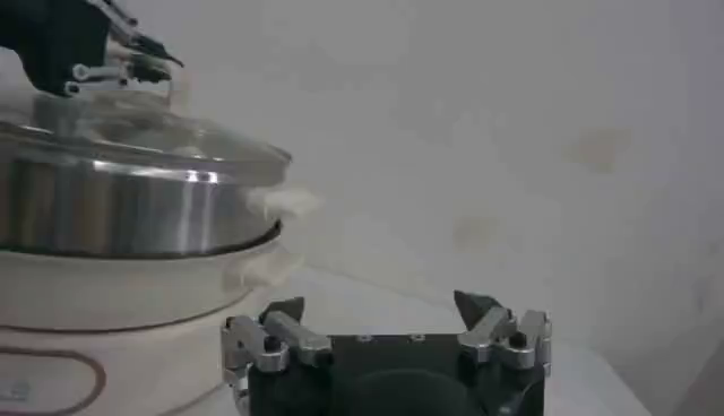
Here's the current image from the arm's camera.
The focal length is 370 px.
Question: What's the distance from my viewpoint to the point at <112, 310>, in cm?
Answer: Around 24.5 cm.

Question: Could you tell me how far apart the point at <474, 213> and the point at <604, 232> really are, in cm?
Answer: Roughly 20.8 cm.

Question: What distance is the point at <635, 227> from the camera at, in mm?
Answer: 583 mm or so.

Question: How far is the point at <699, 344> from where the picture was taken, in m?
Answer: Somewhere near 0.597 m.

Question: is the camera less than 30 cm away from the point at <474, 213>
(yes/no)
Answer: No

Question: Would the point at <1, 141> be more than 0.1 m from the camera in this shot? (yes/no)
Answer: Yes

